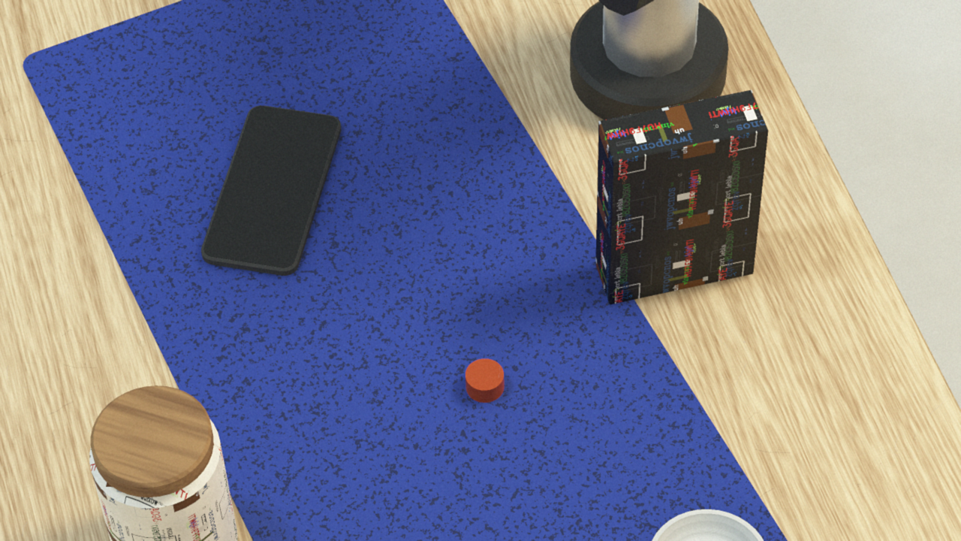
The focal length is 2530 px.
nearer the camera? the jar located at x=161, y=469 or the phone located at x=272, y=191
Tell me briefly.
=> The jar.
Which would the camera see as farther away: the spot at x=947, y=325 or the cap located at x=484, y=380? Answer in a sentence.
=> The spot at x=947, y=325 is the farther one.
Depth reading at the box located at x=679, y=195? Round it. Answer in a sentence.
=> The camera is 1.6 metres from the box located at x=679, y=195.
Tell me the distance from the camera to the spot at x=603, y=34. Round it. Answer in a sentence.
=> It's 1.8 metres away.
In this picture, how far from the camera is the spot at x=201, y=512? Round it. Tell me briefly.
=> 1.5 metres, roughly.
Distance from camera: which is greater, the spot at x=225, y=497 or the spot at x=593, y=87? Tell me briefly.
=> Looks like the spot at x=593, y=87.
